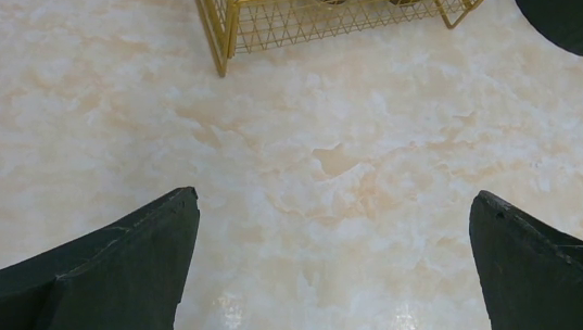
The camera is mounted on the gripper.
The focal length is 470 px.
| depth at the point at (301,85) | 0.44 metres. |
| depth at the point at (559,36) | 0.49 metres. |
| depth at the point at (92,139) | 0.39 metres. |
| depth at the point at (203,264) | 0.38 metres. |
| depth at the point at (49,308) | 0.08 metres. |
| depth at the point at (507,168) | 0.45 metres. |
